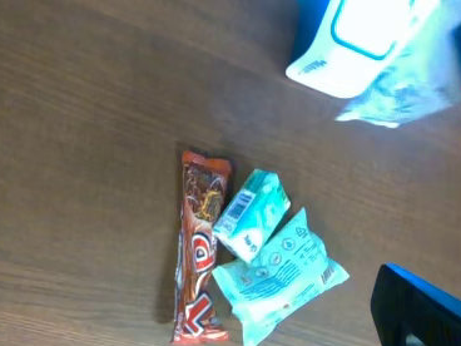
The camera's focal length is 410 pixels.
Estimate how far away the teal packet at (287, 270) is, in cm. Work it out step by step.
Real span ≈ 10.7 cm
Edge pixels: (233, 309), (324, 246)
Span in the image = √((324 − 233)² + (309 − 246)²) = 111 px
Distance from the camera = focal length × real span / span in the image = 410 × 10.7 / 111 = 39.5 cm
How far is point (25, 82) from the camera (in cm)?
36.3
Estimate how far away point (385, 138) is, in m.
0.47
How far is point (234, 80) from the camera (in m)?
0.42
